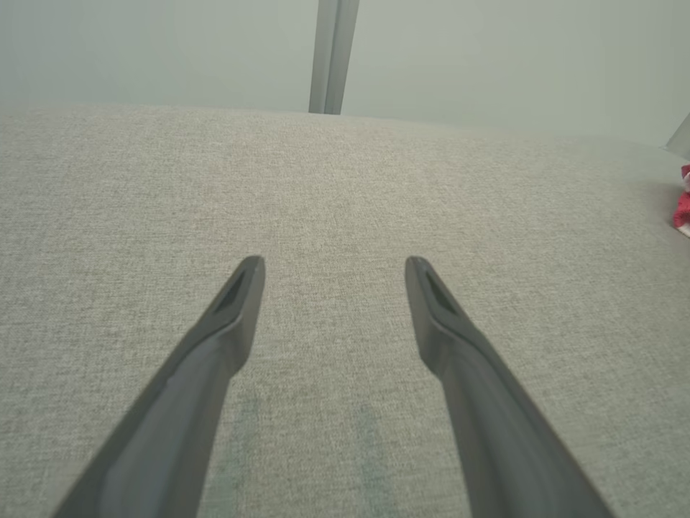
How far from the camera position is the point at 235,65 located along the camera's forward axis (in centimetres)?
60.2

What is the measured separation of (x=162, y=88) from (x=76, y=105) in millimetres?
335

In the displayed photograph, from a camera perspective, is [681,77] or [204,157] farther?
[681,77]

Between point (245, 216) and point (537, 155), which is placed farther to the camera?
point (537, 155)

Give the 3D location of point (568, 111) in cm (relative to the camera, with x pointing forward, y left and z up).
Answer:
(83.3, -53.4, 35.4)

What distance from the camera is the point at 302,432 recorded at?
139mm

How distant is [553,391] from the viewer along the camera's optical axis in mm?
171

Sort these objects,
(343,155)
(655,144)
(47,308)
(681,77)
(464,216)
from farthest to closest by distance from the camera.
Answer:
(655,144)
(681,77)
(343,155)
(464,216)
(47,308)

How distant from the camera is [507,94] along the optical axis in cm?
76.9

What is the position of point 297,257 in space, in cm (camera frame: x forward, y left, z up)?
(20.1, 2.7, 0.2)

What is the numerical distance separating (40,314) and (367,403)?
0.501ft

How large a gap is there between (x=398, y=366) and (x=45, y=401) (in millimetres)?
146

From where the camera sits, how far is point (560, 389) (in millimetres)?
173

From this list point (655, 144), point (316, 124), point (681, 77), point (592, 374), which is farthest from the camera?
point (655, 144)

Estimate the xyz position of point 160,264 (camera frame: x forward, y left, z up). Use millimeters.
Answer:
(180, 98, -3)

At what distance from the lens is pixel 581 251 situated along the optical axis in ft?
0.827

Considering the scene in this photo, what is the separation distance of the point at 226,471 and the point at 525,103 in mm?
917

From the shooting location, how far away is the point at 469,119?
30.98 inches

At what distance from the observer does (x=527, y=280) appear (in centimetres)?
22.0

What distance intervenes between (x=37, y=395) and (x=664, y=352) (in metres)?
0.310

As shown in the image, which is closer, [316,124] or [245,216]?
[245,216]

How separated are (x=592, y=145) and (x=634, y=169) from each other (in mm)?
67

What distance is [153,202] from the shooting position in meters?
0.214
